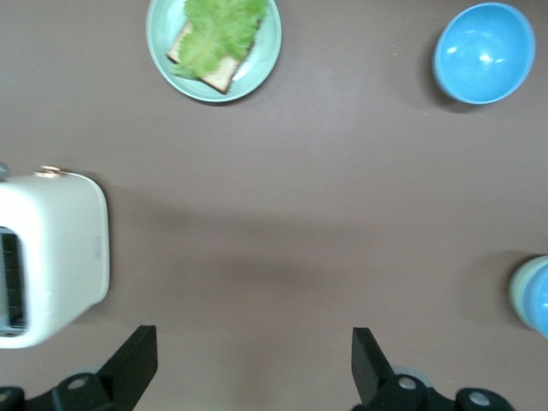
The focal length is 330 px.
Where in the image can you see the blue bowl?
(539, 301)

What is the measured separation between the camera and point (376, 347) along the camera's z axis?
13.0 cm

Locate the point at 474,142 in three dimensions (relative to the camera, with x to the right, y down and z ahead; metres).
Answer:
(0.319, -0.107, 0.530)

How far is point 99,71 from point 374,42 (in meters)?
0.435

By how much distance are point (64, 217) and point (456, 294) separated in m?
0.634

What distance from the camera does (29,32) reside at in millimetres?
517

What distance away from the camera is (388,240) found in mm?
562

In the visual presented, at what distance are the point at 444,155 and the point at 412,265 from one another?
7.50 inches

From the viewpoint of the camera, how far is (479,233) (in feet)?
1.827

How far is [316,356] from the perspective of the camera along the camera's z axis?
604 mm

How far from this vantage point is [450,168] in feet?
1.766

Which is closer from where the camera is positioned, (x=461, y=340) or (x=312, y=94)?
(x=312, y=94)

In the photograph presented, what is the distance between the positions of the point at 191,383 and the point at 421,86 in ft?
2.161

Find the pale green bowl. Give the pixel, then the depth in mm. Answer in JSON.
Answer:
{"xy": [516, 295], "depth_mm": 543}

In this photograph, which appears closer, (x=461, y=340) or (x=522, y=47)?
(x=522, y=47)

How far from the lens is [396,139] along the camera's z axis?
0.532 meters

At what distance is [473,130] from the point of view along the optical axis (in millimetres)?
527

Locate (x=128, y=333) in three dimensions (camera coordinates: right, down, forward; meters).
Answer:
(-0.272, 0.229, 0.607)

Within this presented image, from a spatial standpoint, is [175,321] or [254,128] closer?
[254,128]
